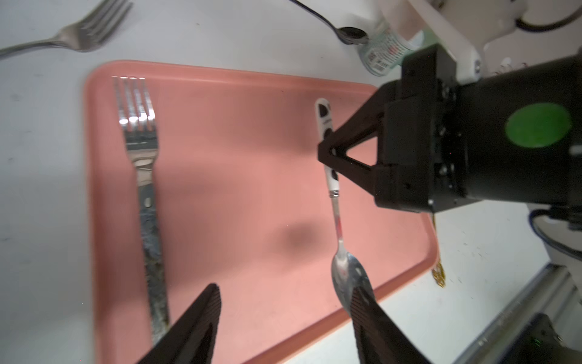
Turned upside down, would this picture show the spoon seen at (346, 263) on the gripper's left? yes
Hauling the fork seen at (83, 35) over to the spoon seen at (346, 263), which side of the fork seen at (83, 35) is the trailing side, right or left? left
